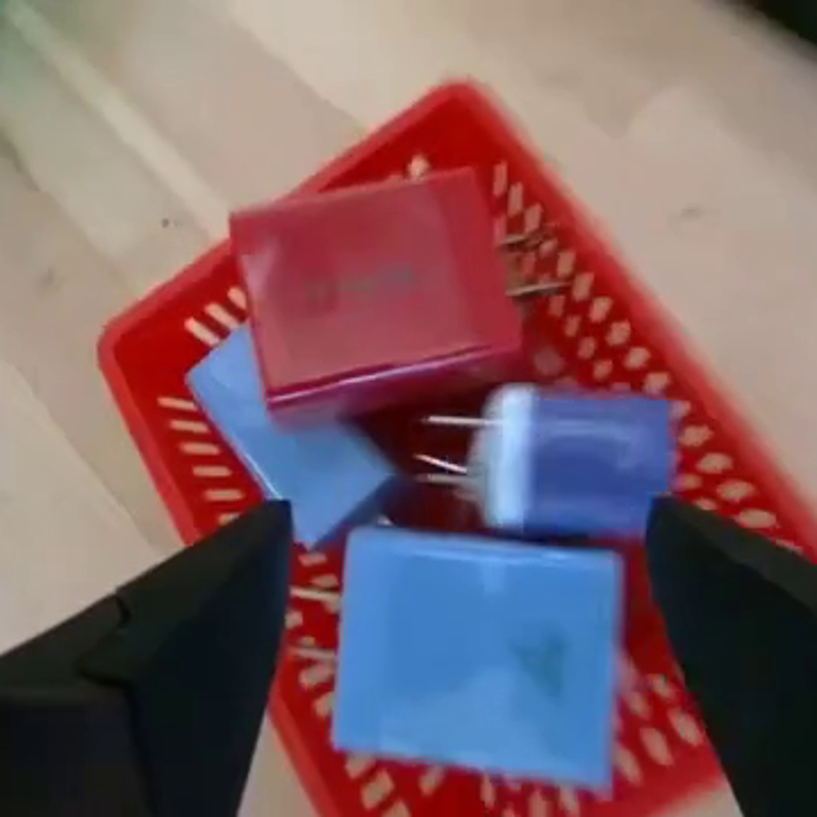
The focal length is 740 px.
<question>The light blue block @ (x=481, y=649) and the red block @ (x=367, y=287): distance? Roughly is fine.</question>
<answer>Roughly 8 cm in a straight line.</answer>
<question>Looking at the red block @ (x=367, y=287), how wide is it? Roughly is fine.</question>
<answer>Roughly 5 cm.</answer>
